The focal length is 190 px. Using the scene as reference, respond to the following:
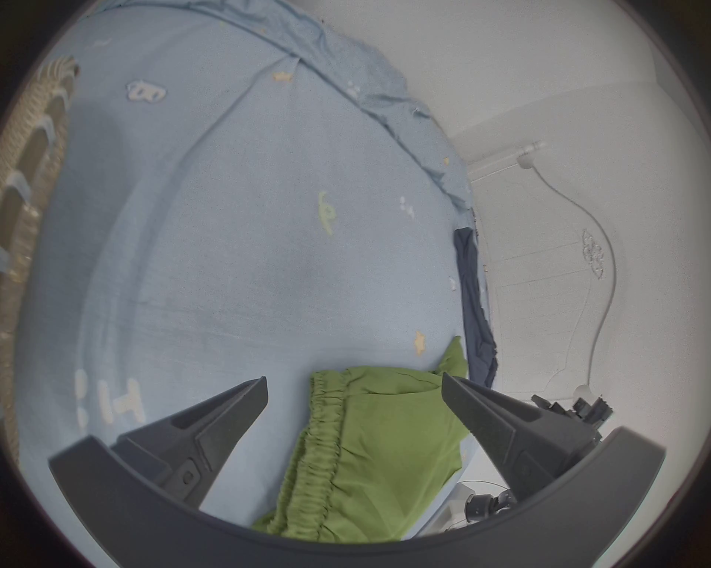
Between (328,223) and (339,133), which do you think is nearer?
(328,223)

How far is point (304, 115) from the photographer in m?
0.20

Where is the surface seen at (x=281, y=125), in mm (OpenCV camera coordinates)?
(-84, -180, 170)

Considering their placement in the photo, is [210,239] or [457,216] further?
[457,216]

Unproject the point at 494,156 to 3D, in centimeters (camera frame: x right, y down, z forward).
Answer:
(86.0, -79.3, 89.2)

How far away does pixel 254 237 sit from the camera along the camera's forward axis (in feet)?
0.45

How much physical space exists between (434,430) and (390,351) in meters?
0.12

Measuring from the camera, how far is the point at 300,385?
0.14 metres

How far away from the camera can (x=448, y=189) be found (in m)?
0.58

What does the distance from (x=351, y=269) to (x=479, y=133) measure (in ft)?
5.60

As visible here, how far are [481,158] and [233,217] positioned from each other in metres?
1.54

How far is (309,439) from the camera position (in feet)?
0.36

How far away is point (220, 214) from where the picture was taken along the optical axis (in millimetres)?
119

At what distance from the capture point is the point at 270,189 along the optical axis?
0.15m

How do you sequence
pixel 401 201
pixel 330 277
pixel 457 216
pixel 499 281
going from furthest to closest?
pixel 499 281 → pixel 457 216 → pixel 401 201 → pixel 330 277

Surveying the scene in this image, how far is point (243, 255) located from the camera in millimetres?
127

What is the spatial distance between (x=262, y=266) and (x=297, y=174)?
0.11 metres

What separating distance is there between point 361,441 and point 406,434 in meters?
0.07

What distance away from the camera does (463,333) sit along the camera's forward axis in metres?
0.45

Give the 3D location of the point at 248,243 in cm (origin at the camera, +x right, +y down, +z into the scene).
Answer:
(-8.1, -3.1, 13.1)

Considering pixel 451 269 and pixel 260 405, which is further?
pixel 451 269

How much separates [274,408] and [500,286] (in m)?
1.02

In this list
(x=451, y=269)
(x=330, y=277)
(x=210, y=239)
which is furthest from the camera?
(x=451, y=269)
